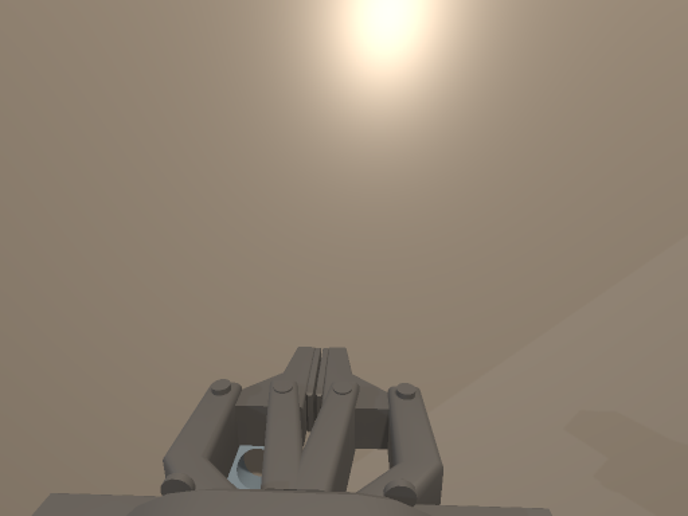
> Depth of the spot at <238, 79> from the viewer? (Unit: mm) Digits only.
206
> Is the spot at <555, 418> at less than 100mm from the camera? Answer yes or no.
no
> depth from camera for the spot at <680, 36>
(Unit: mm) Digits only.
216
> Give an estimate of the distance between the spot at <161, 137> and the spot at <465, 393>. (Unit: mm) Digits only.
198
